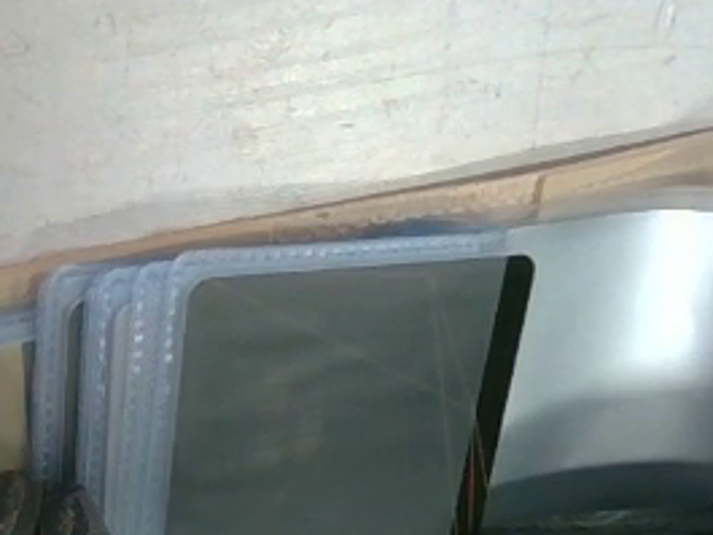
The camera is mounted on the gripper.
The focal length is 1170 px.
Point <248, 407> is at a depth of 0.16 metres.
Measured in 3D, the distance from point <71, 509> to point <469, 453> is 0.08 metres.
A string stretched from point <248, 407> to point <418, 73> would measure 0.05 metres.
